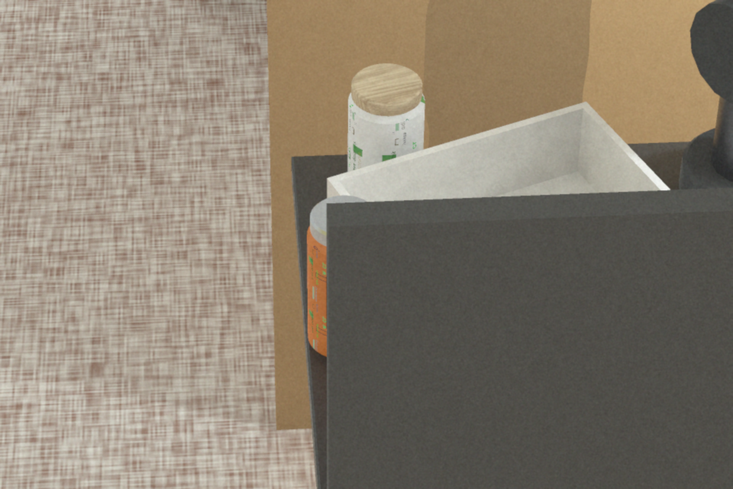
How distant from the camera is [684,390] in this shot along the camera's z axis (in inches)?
50.58

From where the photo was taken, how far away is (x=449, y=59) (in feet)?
7.867

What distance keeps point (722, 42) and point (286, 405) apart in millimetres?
984

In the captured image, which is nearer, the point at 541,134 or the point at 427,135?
the point at 541,134

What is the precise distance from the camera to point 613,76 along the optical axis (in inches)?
95.61

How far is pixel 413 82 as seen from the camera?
195.3 cm

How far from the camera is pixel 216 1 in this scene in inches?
136.38

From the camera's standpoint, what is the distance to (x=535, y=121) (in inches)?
78.07

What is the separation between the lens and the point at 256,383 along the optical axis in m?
2.801

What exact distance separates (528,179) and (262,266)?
3.281 ft

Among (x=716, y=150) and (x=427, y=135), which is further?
(x=427, y=135)

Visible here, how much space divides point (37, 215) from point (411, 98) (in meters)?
1.224

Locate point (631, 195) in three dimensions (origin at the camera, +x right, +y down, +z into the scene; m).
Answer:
(0.145, -0.027, 1.209)

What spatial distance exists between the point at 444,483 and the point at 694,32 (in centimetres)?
72.1

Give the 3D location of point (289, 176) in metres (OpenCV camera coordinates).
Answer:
(-0.087, -0.077, 2.484)

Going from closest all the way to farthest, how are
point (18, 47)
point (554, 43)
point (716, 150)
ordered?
point (716, 150)
point (554, 43)
point (18, 47)

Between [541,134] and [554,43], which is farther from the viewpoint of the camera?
[554,43]

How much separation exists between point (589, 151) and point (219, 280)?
1.030 meters

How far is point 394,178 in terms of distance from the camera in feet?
6.377

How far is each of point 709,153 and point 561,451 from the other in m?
0.761

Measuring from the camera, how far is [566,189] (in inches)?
79.72

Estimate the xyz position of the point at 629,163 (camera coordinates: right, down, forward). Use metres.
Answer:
(0.231, -0.072, 1.948)

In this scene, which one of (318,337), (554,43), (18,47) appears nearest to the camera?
(318,337)
